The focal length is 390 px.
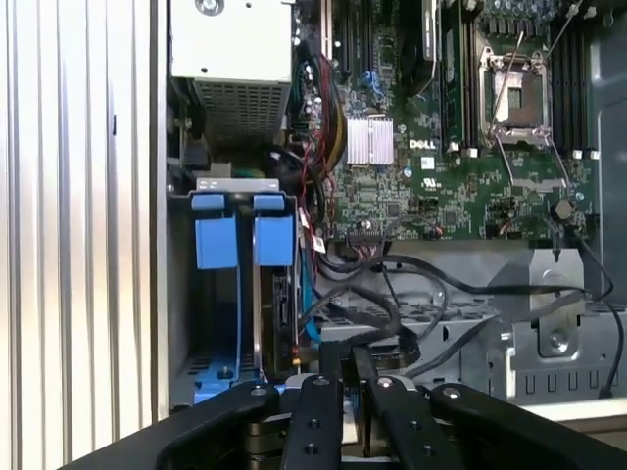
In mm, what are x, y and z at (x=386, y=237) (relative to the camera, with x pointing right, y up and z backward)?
(69, 3, -363)

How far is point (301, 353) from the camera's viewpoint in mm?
211

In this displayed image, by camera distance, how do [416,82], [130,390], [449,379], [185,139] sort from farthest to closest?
[130,390]
[416,82]
[449,379]
[185,139]

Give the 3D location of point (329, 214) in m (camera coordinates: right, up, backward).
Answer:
(0.015, 0.023, -0.354)

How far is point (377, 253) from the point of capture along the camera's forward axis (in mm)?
359

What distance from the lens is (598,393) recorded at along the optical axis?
1.001 feet

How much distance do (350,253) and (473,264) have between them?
13.2 centimetres

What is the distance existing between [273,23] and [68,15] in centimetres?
25.3

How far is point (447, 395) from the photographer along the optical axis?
9.9cm

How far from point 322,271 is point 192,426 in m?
0.277

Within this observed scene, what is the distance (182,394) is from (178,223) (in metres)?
0.094

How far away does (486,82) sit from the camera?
0.383m

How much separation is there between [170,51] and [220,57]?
0.082ft

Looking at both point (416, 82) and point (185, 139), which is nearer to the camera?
point (185, 139)

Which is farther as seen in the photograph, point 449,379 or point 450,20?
point 450,20

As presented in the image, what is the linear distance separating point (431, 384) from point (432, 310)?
6.6 cm

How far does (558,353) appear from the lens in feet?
0.990

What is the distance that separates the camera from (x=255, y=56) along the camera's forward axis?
0.202 m

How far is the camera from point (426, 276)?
38.2 centimetres

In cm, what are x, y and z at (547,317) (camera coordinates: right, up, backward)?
(18.4, -6.1, -30.1)

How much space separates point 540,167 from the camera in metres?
0.394

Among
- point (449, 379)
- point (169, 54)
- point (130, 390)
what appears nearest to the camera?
point (169, 54)

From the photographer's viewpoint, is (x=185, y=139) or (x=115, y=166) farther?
(x=115, y=166)
